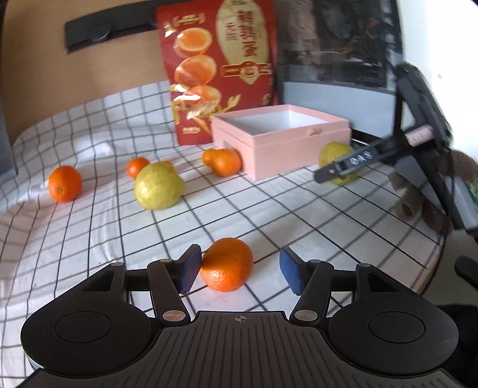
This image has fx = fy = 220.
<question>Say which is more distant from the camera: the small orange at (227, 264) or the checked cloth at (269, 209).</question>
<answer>The checked cloth.</answer>
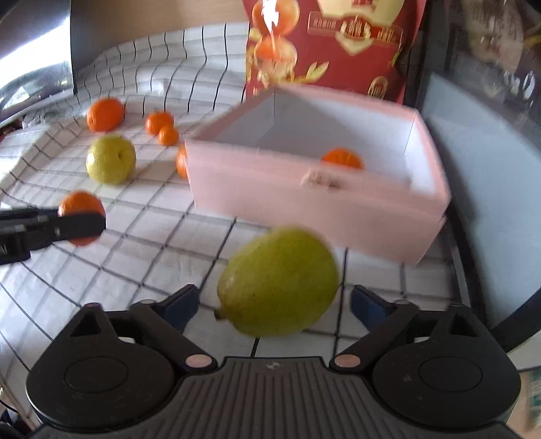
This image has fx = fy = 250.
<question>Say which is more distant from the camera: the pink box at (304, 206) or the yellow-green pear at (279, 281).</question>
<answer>The pink box.</answer>
